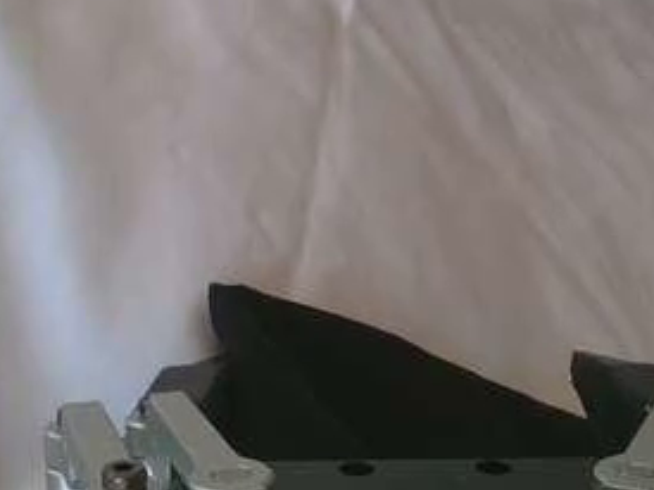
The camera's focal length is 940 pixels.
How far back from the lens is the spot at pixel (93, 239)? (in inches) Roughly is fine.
9 in

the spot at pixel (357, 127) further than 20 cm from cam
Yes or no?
Yes

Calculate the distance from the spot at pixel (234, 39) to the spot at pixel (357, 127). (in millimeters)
55 mm

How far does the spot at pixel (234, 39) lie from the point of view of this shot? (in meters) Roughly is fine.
0.34 m

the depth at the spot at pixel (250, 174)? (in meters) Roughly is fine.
0.28 m

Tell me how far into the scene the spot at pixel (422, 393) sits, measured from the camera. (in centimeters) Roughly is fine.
26 cm

